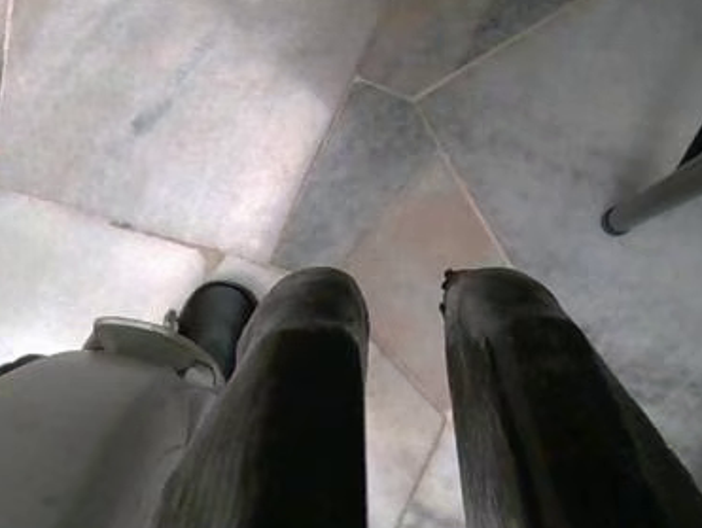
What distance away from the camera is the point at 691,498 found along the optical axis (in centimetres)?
6.1

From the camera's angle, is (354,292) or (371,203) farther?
(371,203)

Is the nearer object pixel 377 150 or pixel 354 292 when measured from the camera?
pixel 354 292

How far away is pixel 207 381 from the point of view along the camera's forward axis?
0.375 metres

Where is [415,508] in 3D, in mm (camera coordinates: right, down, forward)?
(56, 215, 676)

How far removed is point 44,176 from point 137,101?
3.86 inches

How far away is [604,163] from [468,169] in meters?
0.125

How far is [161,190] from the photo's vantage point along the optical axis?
2.095ft

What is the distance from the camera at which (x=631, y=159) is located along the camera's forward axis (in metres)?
0.671

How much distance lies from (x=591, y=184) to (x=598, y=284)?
0.297 feet

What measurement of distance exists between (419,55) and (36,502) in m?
0.556

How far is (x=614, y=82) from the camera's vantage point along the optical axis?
0.663 m

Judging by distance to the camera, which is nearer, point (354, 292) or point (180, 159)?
point (354, 292)

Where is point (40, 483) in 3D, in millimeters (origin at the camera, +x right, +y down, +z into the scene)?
(-65, 46, 163)

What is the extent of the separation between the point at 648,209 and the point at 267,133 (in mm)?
312

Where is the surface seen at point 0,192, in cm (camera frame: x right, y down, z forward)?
(-28.8, -5.9, 62.6)

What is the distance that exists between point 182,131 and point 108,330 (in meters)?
0.344

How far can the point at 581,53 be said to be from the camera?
659 millimetres

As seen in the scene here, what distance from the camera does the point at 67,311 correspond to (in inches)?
25.11

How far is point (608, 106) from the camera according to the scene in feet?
2.181

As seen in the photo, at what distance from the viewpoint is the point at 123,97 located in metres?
0.630
